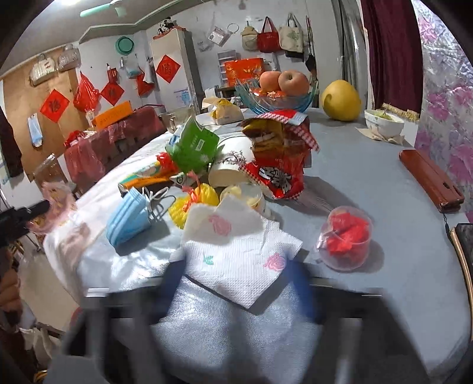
Input: What's the grasp width for the white paper napkin @ (237, 251)?
a. 4.4 cm
b. 8.3 cm
Output: b. 8.3 cm
Input: Could you estimate how far the white paper napkin @ (237, 251) is from the camera?
a. 15.2 cm
b. 33.2 cm
c. 6.9 cm
d. 72.8 cm
Output: a. 15.2 cm
